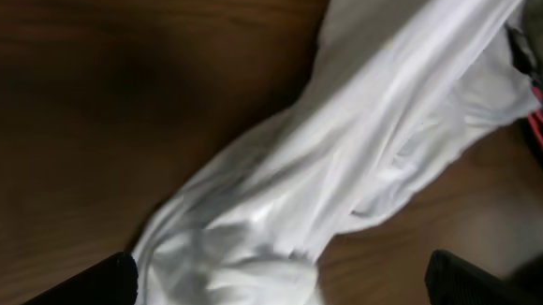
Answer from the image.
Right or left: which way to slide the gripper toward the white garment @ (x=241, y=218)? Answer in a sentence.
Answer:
From the hand's current position, the white garment is to the left.
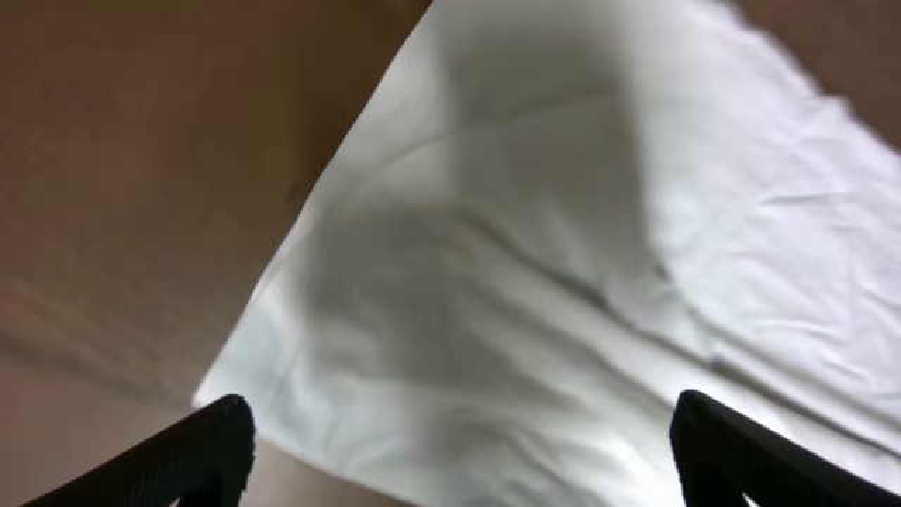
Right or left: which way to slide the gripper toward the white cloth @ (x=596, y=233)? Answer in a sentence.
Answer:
From the hand's current position, the white cloth is to the right.
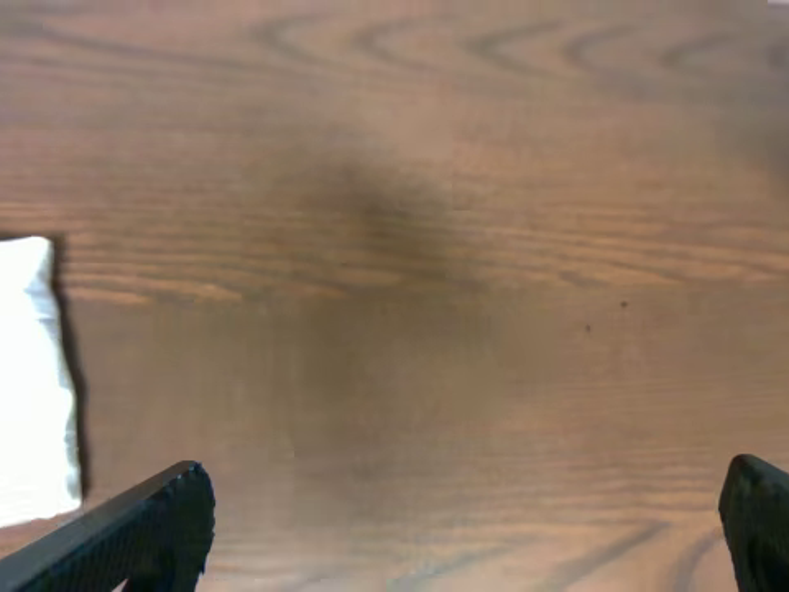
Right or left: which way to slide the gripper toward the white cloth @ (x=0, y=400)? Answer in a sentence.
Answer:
From the hand's current position, the white cloth @ (x=0, y=400) is to the left.
